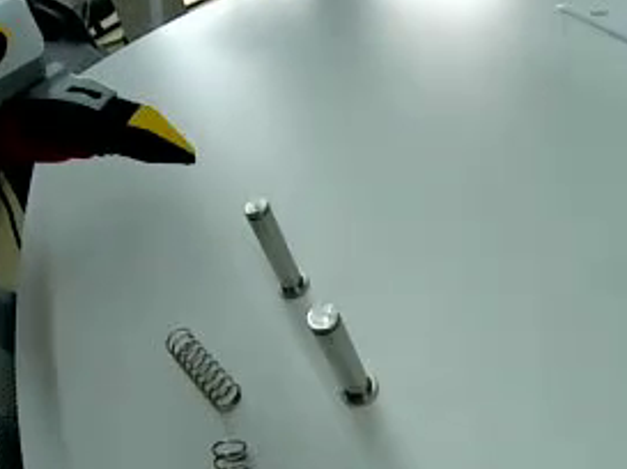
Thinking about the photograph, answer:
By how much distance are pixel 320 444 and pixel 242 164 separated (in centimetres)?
21.7

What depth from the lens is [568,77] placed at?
336 mm

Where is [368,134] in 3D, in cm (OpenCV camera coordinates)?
(3.6, -7.0, 33.6)

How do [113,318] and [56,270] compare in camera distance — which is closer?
[113,318]

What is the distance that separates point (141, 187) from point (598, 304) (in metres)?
0.333

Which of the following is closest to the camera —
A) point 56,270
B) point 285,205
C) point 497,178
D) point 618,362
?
point 618,362

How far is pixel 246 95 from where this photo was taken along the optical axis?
42.9cm

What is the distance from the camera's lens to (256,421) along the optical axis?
0.692 feet

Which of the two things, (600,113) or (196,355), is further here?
(600,113)

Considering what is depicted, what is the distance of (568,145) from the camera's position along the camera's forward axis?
0.915 ft

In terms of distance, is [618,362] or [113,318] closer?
[618,362]

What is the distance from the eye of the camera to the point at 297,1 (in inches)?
23.47

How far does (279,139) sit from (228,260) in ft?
0.379

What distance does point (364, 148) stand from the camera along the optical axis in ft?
1.070

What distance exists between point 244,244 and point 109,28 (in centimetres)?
415.3

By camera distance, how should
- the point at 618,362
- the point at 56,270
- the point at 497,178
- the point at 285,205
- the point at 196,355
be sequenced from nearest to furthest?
the point at 618,362 → the point at 196,355 → the point at 497,178 → the point at 285,205 → the point at 56,270

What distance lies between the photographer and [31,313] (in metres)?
0.318

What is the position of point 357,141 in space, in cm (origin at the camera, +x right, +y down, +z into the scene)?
(2.8, -6.4, 33.4)

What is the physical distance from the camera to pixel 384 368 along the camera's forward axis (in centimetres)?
21.0

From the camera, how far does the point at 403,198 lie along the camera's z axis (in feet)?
0.924

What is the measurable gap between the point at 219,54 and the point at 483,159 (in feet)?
1.183

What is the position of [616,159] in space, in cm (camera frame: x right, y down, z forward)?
(18.5, -5.2, 26.0)

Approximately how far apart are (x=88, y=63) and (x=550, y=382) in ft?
4.552
